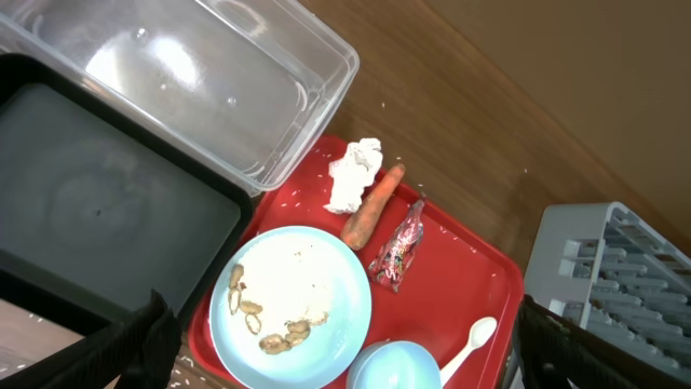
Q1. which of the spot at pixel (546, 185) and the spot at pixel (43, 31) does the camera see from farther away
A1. My answer is the spot at pixel (546, 185).

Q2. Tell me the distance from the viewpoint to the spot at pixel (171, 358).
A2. Somewhere near 3.7 inches.

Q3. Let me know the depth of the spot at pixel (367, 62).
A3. Roughly 19.9 inches.

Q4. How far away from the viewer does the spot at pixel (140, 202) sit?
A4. Close to 14.5 inches.

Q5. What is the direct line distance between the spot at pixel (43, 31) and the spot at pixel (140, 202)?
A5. 7.9 inches

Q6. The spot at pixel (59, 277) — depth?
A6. Close to 13.1 inches.

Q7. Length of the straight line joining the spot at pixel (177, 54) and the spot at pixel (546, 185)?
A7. Estimated: 23.6 inches.

